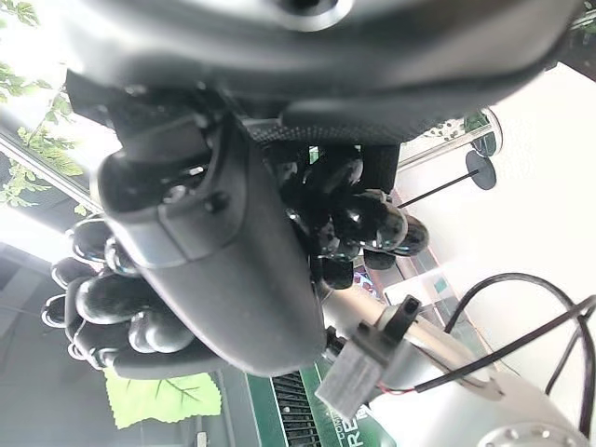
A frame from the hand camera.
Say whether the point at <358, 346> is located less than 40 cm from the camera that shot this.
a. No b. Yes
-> b.
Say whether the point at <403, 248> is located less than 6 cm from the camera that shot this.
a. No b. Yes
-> a.
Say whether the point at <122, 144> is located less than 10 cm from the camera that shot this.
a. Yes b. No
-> a.
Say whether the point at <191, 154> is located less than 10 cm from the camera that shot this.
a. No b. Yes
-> b.
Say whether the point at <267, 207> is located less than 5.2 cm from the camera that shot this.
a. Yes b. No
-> b.
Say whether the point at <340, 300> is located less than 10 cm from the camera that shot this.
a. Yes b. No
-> b.
